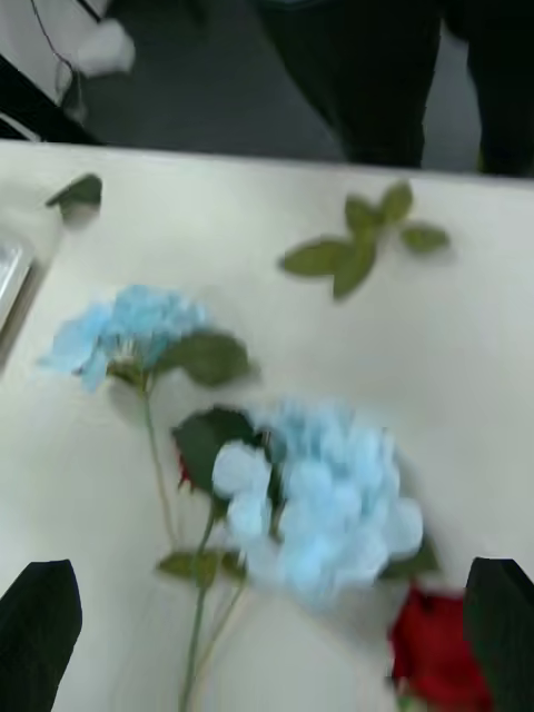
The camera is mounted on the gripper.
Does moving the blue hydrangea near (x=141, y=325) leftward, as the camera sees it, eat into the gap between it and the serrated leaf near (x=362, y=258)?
no

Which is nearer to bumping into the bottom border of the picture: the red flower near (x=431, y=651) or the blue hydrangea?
the red flower

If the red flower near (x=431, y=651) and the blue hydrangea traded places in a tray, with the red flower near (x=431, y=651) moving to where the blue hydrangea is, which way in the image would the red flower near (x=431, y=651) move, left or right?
left

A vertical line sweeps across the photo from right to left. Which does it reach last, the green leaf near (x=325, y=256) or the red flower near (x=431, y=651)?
the green leaf

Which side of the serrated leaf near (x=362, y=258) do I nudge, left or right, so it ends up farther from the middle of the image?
left

